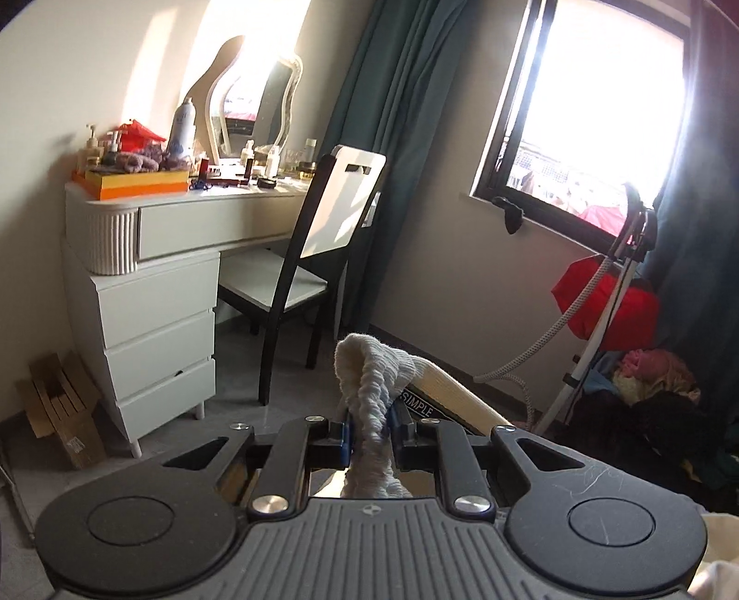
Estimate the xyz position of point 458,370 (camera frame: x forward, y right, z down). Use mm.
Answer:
(1661, 422, 246)

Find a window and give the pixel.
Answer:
[596,102]

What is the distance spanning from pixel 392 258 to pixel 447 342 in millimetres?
497

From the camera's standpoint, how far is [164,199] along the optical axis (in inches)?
23.75

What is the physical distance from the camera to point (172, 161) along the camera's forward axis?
67.1 cm

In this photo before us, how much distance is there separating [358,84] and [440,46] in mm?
441

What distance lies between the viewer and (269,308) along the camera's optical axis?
3.455 feet

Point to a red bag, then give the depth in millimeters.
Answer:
(632, 318), 904 millimeters

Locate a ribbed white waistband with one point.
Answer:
(374,369)

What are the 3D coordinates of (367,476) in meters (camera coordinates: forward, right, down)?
(0.109, -0.002, 0.053)

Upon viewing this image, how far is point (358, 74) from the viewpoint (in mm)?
1347

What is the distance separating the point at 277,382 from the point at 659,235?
166.2cm

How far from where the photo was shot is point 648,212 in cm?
62.3

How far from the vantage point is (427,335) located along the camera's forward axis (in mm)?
1702

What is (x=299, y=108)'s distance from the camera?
4.209 ft

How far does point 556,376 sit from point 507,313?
0.380 m

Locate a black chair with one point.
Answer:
(314,259)

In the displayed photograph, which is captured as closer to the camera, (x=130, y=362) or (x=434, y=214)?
(x=130, y=362)

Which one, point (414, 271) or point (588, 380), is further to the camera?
point (414, 271)

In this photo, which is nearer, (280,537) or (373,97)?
(280,537)

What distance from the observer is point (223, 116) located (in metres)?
0.920
